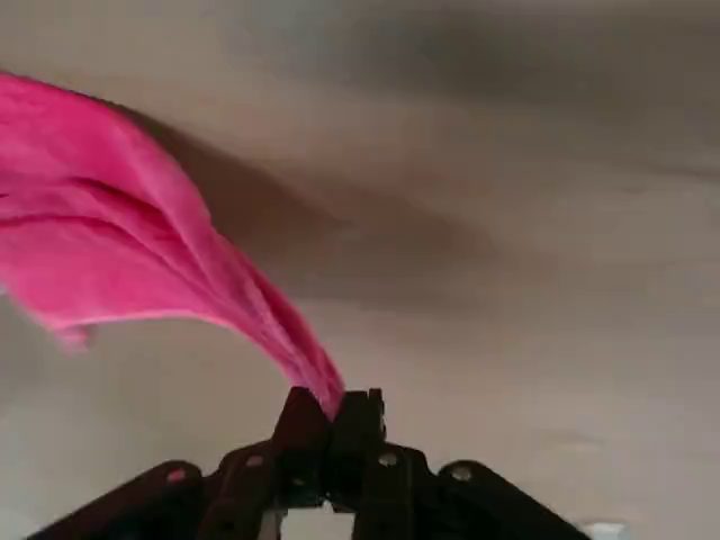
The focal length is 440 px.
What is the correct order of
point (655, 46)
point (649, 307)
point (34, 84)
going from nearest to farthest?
point (655, 46)
point (34, 84)
point (649, 307)

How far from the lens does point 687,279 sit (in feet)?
0.835

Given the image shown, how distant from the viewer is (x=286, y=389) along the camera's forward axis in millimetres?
338

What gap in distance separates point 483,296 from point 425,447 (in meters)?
0.164

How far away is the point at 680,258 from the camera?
24.7 centimetres

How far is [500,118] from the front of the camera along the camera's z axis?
0.695 ft

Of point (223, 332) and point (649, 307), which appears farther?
point (223, 332)

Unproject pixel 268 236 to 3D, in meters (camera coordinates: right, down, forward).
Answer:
(-0.057, -0.023, 0.260)

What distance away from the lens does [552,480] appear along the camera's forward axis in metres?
0.382

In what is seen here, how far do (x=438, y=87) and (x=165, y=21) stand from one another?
0.130 metres

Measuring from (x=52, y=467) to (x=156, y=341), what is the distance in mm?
246

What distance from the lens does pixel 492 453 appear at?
0.365 meters

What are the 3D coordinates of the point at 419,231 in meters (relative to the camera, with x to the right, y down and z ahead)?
(0.032, -0.025, 0.250)

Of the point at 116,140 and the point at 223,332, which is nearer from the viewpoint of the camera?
the point at 116,140

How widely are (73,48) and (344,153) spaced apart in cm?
13.9

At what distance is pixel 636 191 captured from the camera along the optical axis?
22.7cm

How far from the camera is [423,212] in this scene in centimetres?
24.3

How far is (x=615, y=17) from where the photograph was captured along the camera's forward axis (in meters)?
0.185

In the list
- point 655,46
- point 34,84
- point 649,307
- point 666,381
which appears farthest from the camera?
point 666,381

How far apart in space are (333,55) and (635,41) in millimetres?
133

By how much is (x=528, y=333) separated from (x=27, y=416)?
0.431 meters

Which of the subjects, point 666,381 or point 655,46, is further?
point 666,381

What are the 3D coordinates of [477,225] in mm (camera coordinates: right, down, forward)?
(64, -28, 245)
